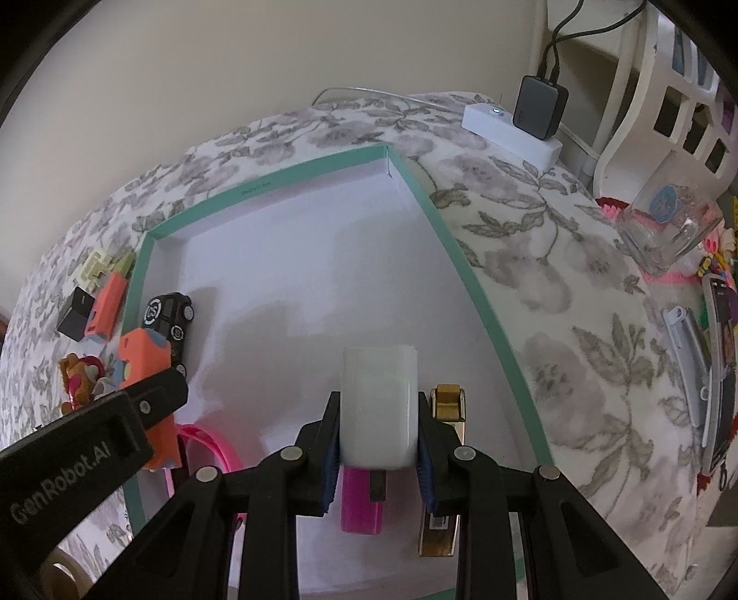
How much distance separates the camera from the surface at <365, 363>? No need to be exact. 10 centimetres
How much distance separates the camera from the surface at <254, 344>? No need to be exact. 16 centimetres
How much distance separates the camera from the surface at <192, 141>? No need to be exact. 33 centimetres
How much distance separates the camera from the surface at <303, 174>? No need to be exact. 21 centimetres
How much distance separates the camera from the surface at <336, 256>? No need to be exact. 19 centimetres
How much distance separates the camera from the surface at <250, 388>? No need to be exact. 15 centimetres
